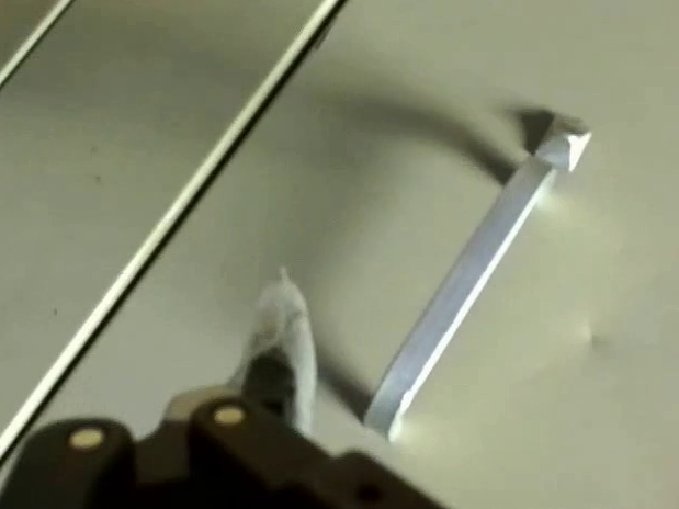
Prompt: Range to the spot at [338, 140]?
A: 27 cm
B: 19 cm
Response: A

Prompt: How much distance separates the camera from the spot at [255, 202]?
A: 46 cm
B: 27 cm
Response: B

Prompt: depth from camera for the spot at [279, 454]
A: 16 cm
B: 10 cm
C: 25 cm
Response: B

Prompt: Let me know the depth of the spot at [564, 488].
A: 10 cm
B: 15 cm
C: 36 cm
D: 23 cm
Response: D

